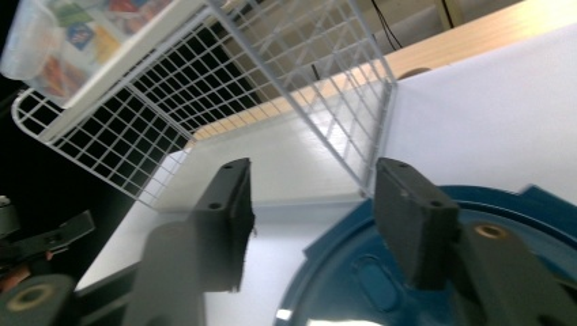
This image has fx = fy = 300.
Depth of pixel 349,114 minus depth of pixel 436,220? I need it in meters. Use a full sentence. Seen from the camera, pixel 349,114 lies further off than pixel 436,220 by about 0.254 m.
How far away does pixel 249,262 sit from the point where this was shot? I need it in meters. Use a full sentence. From the look of it, pixel 249,262 is 0.290 m from the camera.
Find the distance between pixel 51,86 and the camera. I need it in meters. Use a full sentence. The depth at pixel 51,86 is 0.304 m.
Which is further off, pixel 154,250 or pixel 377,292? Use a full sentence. When pixel 154,250 and pixel 377,292 are compared by camera distance, the farther is pixel 377,292.
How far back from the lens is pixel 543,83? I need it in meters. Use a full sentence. The camera sees pixel 543,83 at a depth of 0.219 m.
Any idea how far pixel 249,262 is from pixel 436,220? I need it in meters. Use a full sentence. The distance from pixel 249,262 to pixel 436,220 is 0.249 m.
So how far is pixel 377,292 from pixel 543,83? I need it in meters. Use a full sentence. distance from pixel 377,292 to pixel 543,83 is roughly 0.212 m
